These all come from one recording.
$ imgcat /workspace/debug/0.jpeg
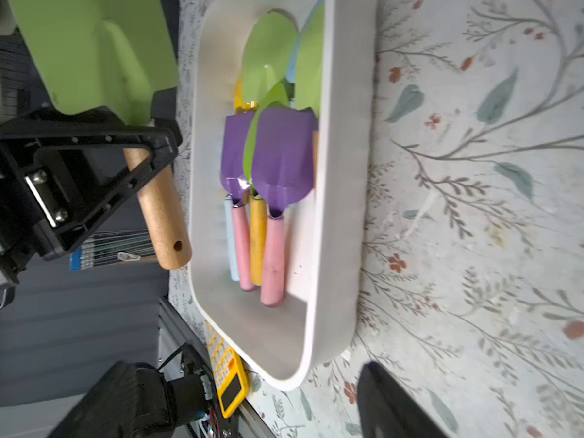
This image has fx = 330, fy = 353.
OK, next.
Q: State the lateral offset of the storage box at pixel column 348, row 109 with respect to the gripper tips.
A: The lateral shift required before the jaws line up with the storage box at pixel column 348, row 109 is 0.070 meters to the right.
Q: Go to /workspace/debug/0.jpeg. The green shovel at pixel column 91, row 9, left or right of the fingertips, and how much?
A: In the left-right direction, the green shovel at pixel column 91, row 9 is displaced from the claw by 0.078 meters to the left.
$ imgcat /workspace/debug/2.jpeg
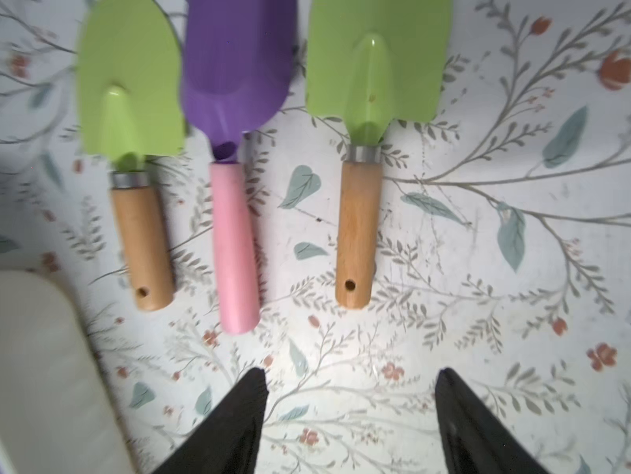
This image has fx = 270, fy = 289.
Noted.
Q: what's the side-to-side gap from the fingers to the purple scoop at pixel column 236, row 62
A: With respect to the gripper tips, the lateral displacement of the purple scoop at pixel column 236, row 62 is 0.059 meters to the left.
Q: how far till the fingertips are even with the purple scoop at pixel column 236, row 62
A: The remaining forward travel before the fingers are even with the purple scoop at pixel column 236, row 62 is 0.090 meters.
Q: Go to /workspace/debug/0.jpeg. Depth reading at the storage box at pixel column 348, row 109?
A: The storage box at pixel column 348, row 109 sits 0.237 meters from the camera.
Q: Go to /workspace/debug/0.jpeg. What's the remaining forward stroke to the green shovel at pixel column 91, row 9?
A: The approach depth from the fingertips to the green shovel at pixel column 91, row 9 is about 0.116 meters.
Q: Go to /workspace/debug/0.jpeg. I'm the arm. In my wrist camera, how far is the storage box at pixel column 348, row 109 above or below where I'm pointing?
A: Seen from the wrist camera, the storage box at pixel column 348, row 109 sits off the gripper axis vertically, at 0.034 meters up.
